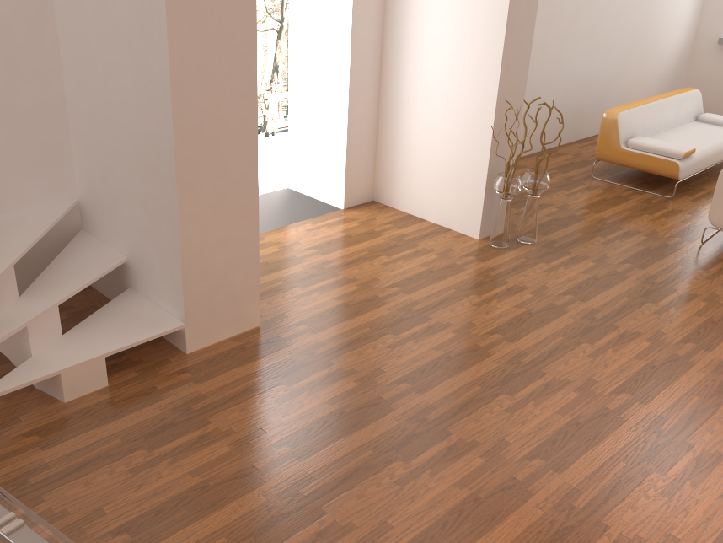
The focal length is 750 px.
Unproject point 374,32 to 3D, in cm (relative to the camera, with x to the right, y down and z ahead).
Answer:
(10, -183, 577)

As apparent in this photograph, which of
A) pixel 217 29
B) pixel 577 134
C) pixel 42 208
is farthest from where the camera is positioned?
pixel 577 134

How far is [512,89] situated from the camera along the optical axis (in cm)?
537

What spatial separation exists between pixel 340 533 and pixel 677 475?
1.54 metres

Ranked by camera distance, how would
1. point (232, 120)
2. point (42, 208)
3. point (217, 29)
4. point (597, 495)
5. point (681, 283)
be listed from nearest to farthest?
point (597, 495)
point (217, 29)
point (232, 120)
point (42, 208)
point (681, 283)

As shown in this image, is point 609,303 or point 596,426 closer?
point 596,426

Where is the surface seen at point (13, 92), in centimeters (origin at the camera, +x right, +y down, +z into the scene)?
(-187, -97, 401)

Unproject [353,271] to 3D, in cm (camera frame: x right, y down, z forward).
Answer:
(-6, 0, 507)

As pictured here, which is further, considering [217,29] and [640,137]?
[640,137]

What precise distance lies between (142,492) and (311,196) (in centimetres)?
379

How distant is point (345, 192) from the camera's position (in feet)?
20.1

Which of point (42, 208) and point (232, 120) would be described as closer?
point (232, 120)

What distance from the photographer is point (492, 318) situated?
180 inches

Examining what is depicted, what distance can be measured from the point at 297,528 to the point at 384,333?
5.32ft

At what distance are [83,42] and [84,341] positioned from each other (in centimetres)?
156

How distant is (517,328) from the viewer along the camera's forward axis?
446 centimetres

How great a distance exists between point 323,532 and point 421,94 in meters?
3.76

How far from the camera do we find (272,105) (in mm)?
8017

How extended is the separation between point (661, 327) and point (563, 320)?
23.1 inches

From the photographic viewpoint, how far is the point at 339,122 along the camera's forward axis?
5952mm

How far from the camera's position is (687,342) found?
4409 mm

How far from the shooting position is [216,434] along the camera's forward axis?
3391 millimetres

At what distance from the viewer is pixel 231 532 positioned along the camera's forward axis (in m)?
2.85
